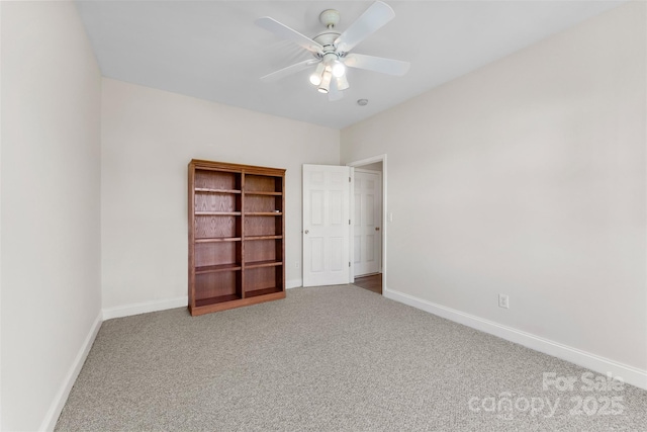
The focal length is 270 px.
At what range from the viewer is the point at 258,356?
2.22 m

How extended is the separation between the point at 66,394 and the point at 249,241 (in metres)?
2.41

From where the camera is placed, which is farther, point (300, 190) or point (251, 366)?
point (300, 190)

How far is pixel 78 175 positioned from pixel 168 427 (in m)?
1.86

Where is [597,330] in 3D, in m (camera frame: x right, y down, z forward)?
(2.08, 0.87, 2.04)

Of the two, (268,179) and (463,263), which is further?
(268,179)

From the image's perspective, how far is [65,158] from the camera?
5.65 ft

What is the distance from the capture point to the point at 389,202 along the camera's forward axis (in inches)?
150

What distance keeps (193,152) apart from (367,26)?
269 cm

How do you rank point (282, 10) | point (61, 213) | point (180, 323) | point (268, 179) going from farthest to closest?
point (268, 179), point (180, 323), point (282, 10), point (61, 213)

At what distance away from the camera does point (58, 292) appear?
159cm

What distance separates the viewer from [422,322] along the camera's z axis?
2947 mm

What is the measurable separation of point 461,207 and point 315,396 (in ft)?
7.68

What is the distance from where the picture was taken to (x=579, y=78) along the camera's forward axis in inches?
83.3

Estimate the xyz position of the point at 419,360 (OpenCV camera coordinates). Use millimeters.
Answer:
(770, 1165, 2162)

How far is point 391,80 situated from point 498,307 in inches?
103

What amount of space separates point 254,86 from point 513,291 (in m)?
3.50

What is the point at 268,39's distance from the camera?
2318 millimetres

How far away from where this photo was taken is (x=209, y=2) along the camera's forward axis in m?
1.91

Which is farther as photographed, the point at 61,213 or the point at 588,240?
the point at 588,240

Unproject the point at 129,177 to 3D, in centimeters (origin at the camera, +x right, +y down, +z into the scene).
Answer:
(-223, -44, 310)

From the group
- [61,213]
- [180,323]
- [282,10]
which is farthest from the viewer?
[180,323]

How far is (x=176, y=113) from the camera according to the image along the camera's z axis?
3.37 m
